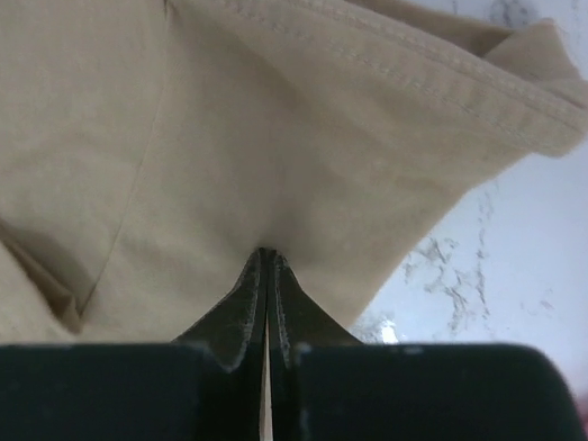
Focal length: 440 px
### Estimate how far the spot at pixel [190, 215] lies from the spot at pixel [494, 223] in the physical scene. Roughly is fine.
108 mm

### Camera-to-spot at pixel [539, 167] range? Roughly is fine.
154 mm

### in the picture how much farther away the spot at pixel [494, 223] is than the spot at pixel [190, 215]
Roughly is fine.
21 mm

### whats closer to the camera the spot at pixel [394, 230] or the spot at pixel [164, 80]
the spot at pixel [164, 80]

